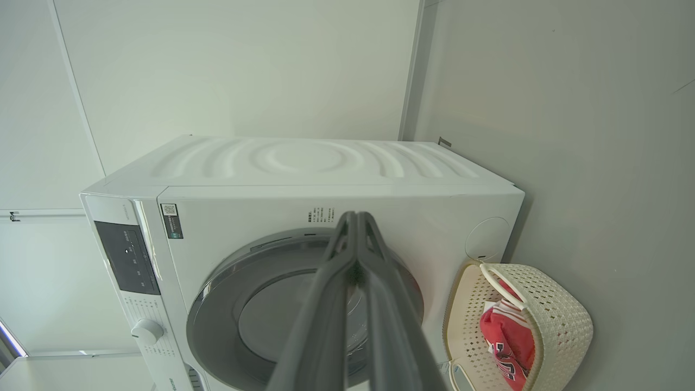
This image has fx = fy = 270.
The distance between the lens and the spot at x=152, y=22 is 62cm.
The range from the camera to the spot at x=148, y=71 is 66cm.
The spot at x=239, y=33 has a depth from the camera of 66cm.
The z-distance from the camera to the spot at x=122, y=63 is 64cm.
The spot at x=290, y=26 is at a depth of 67cm.
Relative to the camera, the spot at x=234, y=15 sits at a depth of 64cm.
Relative to the camera, the spot at x=61, y=119 sits at a depth of 68cm.
